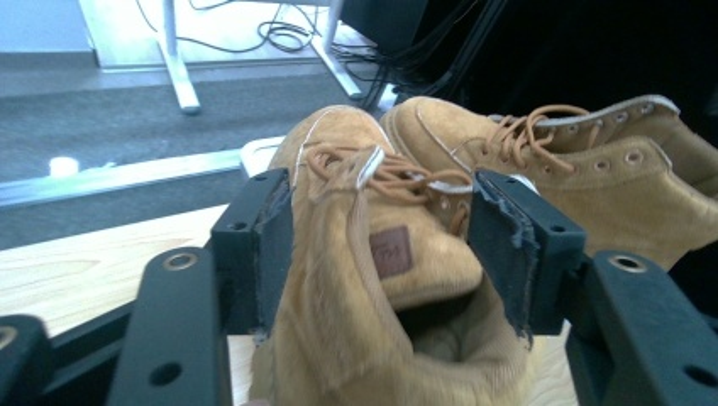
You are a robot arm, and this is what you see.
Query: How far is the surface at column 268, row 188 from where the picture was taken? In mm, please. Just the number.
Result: 95
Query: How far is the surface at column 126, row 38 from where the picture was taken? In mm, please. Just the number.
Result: 1534
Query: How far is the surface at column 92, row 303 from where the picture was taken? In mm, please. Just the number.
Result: 364
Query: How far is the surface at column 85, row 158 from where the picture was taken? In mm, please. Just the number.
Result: 1151
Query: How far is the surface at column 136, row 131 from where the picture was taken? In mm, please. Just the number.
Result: 1275
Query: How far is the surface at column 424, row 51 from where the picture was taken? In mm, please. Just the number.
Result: 1666
